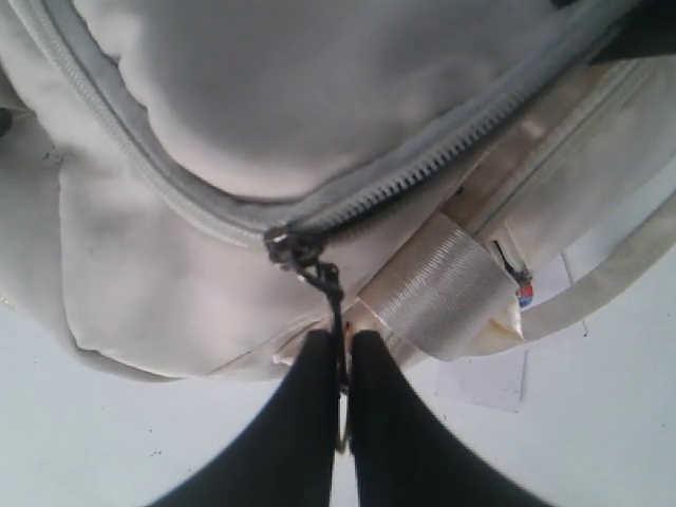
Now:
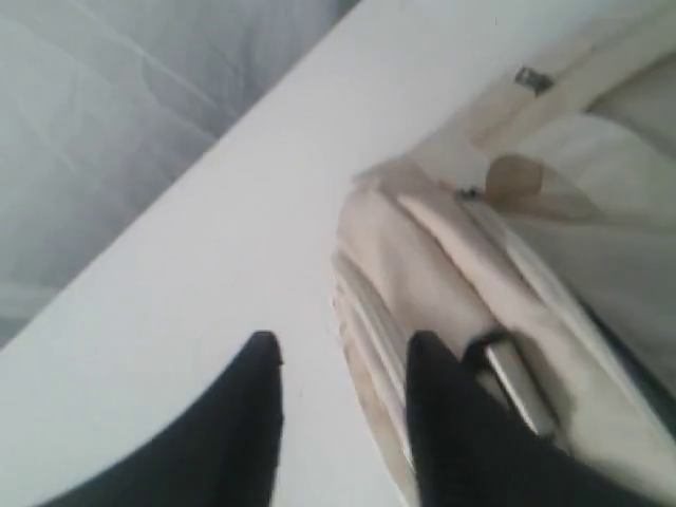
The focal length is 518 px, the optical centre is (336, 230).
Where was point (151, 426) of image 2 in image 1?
out of view
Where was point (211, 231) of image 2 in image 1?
out of view
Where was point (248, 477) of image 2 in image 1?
on the gripper
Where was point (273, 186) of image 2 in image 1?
out of view
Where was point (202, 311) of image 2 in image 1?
out of view
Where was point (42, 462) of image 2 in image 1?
out of view
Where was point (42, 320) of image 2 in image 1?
out of view
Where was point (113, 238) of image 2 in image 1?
out of view
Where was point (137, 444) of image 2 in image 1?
out of view
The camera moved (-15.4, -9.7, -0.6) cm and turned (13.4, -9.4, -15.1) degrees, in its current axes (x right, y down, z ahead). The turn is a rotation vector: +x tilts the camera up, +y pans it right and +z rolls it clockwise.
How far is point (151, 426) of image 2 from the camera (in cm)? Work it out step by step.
Match in image 1: out of view, so can't triangulate
Depth by eye ≈ 48.2 cm
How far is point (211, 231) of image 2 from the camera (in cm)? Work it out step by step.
Match in image 1: out of view, so can't triangulate
Depth by eye ≈ 51.6 cm
